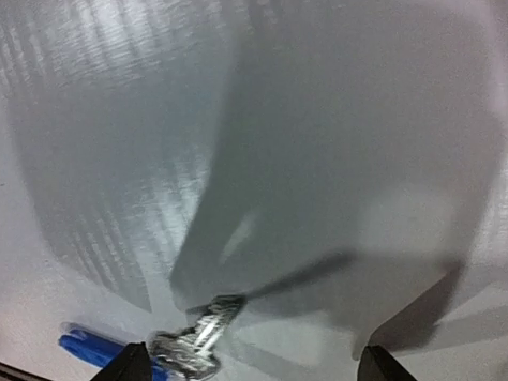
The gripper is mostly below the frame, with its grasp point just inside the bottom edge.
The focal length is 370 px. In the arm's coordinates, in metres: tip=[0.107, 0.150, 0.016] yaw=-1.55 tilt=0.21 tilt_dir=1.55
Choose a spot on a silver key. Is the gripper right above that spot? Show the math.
Silver key: pixel (184, 351)
Spot straight below the gripper: (263, 338)
Offset right in the image: about -0.026 m
Offset up in the image: about -0.011 m
Image right, in the arm's axes = (cos(yaw), sin(yaw)) = (cos(-1.55), sin(-1.55)) = (0.021, -1.000)
Image up, in the arm's axes = (-sin(yaw), cos(yaw)) = (1.000, 0.021)
Move = offset right * image right + offset up * image up = -0.026 * (0.021, -1.000) + (-0.011) * (1.000, 0.021) = (-0.012, 0.026) m
Target = tip + move = (0.107, 0.150) + (-0.012, 0.026) = (0.095, 0.176) m
Length of the move = sqrt((-0.012)^2 + 0.026^2) = 0.029 m
Lined up (within 0.02 m)? 0.029 >= 0.02, so no
